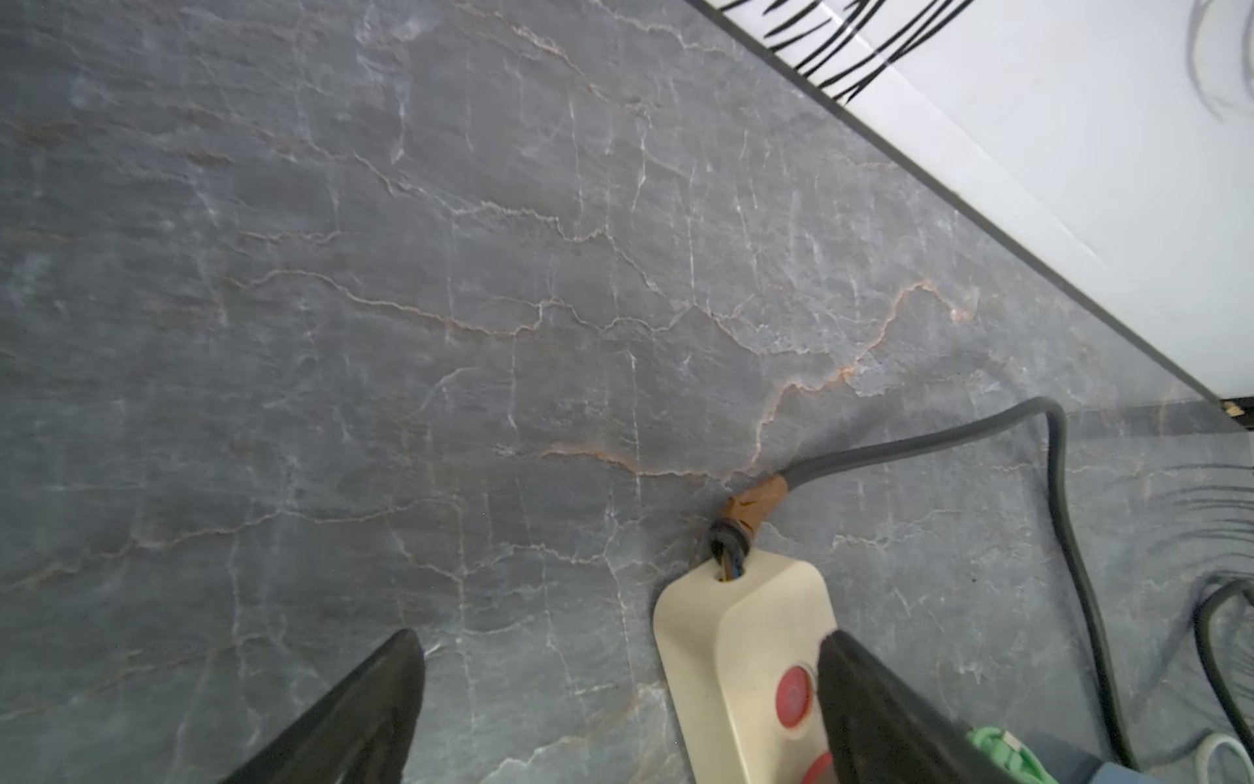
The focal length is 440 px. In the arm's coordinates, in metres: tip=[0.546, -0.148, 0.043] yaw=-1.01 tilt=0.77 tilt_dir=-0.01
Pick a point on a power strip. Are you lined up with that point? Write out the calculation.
Power strip: at (746, 652)
Spot straight below the gripper: (566, 602)
Gap right in the picture: about 0.040 m
Gap up in the picture: about -0.010 m
Picture right, in the arm's axes = (cos(yaw), sin(yaw)) = (cos(-1.01), sin(-1.01)) = (0.532, -0.847)
Picture up, in the arm's axes = (-sin(yaw), cos(yaw)) = (0.847, 0.532)
Move = gap right * picture right + gap up * picture up = 0.040 * (0.532, -0.847) + (-0.010) * (0.847, 0.532) = (0.013, -0.039) m
Goal = tip + move = (0.546, -0.148) + (0.013, -0.039) = (0.559, -0.187) m
Length of the move = sqrt(0.013^2 + (-0.039)^2) = 0.041 m
Lined up (within 0.02 m)? 0.041 >= 0.02, so no
